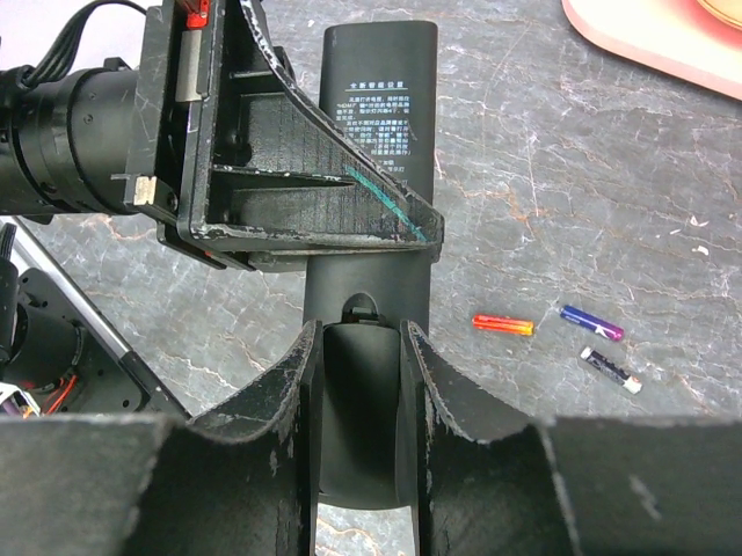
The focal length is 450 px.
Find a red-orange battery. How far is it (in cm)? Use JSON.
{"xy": [482, 321], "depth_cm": 34.1}
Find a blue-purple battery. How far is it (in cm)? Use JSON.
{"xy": [604, 329], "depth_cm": 32.2}
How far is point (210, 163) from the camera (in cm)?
14.8
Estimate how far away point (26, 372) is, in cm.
34.8
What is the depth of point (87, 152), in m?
0.166
